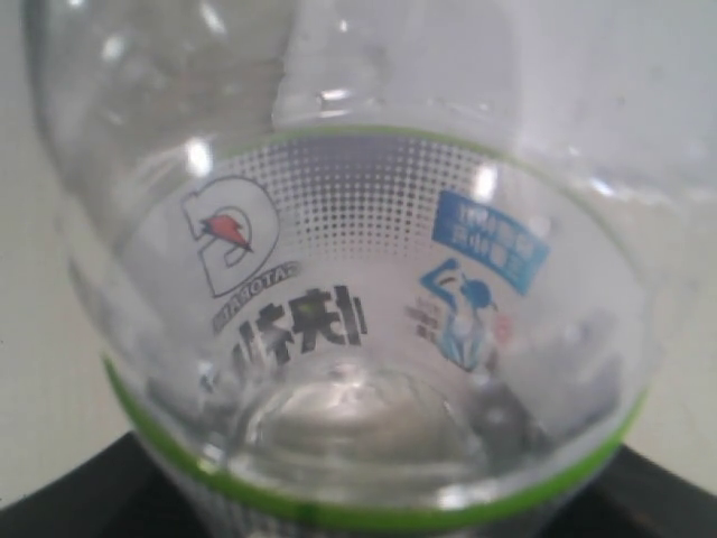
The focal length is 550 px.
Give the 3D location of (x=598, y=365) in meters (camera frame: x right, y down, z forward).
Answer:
(0.098, 0.048, 0.226)

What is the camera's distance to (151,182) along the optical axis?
0.870 feet

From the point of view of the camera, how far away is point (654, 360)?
0.718ft

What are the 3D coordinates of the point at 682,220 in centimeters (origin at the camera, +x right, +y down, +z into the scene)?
(15.0, -1.3, 25.6)

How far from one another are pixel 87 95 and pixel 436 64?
0.18 metres

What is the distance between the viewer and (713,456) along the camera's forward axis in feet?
0.65

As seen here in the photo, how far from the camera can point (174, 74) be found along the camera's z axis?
11.76 inches

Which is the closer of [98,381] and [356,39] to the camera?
[98,381]

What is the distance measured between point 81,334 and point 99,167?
0.291 ft

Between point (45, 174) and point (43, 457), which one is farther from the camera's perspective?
point (45, 174)

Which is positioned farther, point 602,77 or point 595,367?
point 602,77

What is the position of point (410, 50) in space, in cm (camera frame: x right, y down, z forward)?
(2.9, -10.7, 30.0)

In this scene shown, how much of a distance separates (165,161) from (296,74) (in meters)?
0.08

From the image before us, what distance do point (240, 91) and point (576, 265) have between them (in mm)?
189

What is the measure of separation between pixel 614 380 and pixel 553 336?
0.03m

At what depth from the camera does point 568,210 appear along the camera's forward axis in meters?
0.26

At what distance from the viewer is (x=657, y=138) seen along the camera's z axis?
0.27 meters

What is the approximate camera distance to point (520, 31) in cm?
30.4

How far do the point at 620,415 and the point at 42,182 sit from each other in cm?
26.7

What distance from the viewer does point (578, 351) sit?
23.0 cm

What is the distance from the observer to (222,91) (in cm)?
29.3
